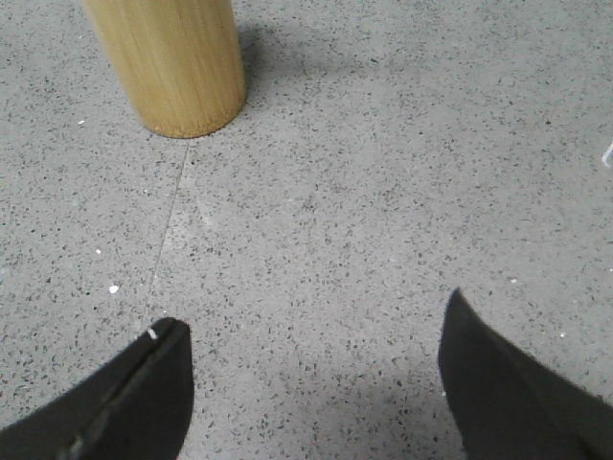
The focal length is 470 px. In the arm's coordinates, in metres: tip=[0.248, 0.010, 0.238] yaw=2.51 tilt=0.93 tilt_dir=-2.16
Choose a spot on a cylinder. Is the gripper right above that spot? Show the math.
Cylinder: pixel (173, 50)
Spot straight below the gripper: (333, 431)
Offset right in the picture ≈ -0.076 m
Offset up in the picture ≈ 0.181 m
Picture right, in the arm's axes = (cos(yaw), sin(yaw)) = (cos(2.51), sin(2.51)) = (-0.807, 0.590)
Picture up, in the arm's axes = (-sin(yaw), cos(yaw)) = (-0.590, -0.807)
Move = offset right × picture right + offset up × picture up = -0.076 × (-0.807, 0.590) + 0.181 × (-0.590, -0.807) = (-0.045, -0.191) m
New position = tip + move = (0.248, 0.010) + (-0.045, -0.191) = (0.203, -0.181) m
Length of the move = √((-0.045)² + (-0.191)²) = 0.196 m
Lined up (within 0.02 m)? 0.196 ≥ 0.02, so no
